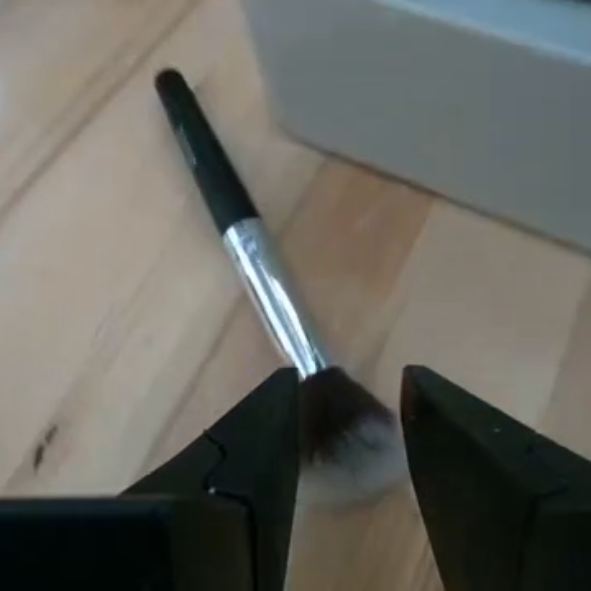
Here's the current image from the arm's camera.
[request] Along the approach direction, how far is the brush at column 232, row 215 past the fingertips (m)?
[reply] About 0.047 m.
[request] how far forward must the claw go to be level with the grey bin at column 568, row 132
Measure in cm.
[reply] About 2.3 cm.
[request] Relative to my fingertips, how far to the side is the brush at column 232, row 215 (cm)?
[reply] Left 3.1 cm.
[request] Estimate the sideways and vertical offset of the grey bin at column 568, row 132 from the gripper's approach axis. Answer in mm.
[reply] Right 46 mm, up 51 mm.
